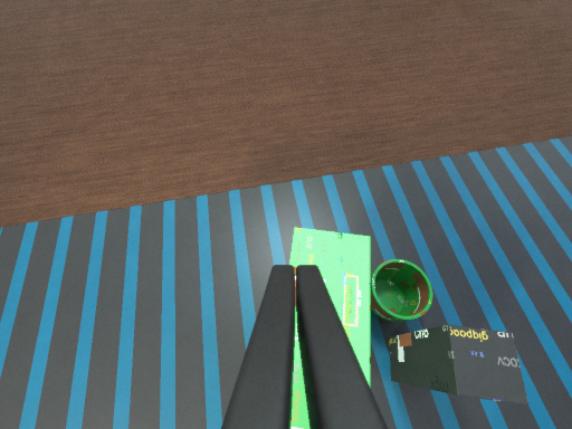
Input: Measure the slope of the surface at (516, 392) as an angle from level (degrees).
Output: Roughly 0 deg.
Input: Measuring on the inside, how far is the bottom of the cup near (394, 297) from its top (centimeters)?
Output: Roughly 6.0 centimeters.
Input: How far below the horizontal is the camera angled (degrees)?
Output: Roughly 63 deg.
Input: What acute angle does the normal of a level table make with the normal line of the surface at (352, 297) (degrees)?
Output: Roughly 0 deg.
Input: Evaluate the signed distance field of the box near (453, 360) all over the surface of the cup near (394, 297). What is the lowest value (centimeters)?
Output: Roughly 1.4 centimeters.
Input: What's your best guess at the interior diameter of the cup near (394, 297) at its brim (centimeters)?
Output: Roughly 6.4 centimeters.
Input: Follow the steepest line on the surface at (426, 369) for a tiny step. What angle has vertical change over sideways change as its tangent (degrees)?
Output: Roughly 90 deg.
